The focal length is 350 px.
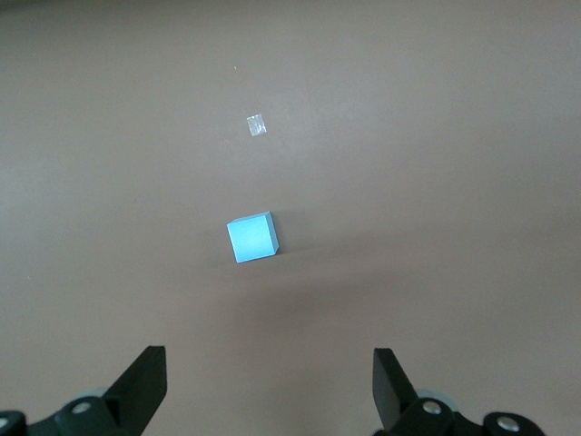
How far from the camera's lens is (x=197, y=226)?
0.581m

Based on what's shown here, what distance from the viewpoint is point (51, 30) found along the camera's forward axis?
0.536 metres

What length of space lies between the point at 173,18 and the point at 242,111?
0.170 metres

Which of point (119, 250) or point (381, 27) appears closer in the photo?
point (381, 27)

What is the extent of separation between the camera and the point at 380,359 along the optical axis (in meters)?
0.141

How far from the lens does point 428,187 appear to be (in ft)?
1.807

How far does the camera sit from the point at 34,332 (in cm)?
61.9

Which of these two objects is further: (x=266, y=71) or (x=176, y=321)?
(x=176, y=321)

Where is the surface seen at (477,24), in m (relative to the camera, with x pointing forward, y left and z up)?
(0.509, -0.268, 0.288)

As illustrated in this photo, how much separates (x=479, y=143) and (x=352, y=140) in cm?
19.5

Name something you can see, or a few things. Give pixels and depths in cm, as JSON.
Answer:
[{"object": "small pale scrap", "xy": [258, 125], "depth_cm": 55.0}]

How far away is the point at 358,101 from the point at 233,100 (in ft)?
0.626

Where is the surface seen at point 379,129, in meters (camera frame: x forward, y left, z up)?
(0.540, -0.133, 0.142)

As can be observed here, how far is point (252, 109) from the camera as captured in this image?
54.4 cm

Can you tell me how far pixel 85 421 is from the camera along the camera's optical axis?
97 millimetres

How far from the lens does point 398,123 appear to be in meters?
0.537

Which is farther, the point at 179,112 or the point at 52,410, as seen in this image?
the point at 52,410

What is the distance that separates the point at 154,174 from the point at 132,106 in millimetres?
110
